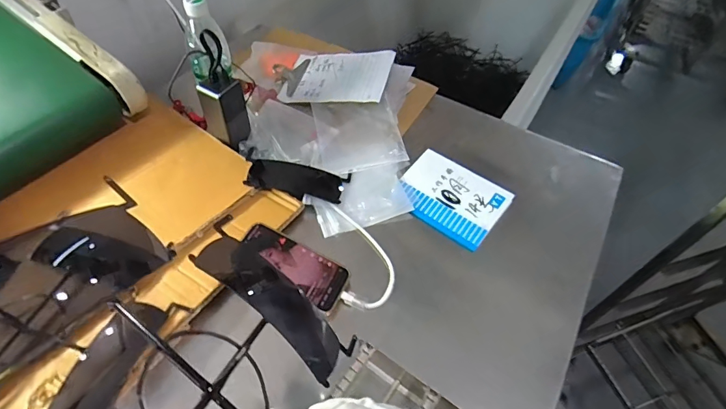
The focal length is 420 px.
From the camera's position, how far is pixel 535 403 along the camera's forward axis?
53.2cm

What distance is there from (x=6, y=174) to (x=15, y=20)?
0.257 m

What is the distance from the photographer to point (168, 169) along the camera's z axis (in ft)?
2.275

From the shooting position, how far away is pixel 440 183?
0.716 metres

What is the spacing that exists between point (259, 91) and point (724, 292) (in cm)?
119.0

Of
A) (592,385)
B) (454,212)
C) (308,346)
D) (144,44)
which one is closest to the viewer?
(308,346)

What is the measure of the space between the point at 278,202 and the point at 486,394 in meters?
0.409

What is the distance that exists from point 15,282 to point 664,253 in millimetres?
1057

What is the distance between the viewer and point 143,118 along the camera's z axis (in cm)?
76.4

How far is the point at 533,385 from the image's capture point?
540mm

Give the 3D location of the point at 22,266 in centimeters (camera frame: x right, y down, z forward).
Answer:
(-45.1, 8.2, 56.6)

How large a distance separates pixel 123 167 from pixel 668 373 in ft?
4.099

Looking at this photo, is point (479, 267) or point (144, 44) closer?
point (479, 267)

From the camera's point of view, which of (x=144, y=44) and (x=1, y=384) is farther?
(x=144, y=44)

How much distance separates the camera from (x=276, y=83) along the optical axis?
851mm

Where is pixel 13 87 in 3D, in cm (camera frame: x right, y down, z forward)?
(-52.2, -17.4, 64.4)

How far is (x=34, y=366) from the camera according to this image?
49.7cm

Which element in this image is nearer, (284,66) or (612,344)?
(284,66)

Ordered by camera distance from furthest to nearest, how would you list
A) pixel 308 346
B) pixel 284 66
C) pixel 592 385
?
pixel 592 385 > pixel 284 66 > pixel 308 346

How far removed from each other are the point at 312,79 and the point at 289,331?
0.554 m

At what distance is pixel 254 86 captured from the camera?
0.836m

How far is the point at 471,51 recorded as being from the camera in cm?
211.3

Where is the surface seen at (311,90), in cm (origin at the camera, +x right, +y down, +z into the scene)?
(-9.9, -21.9, 82.0)
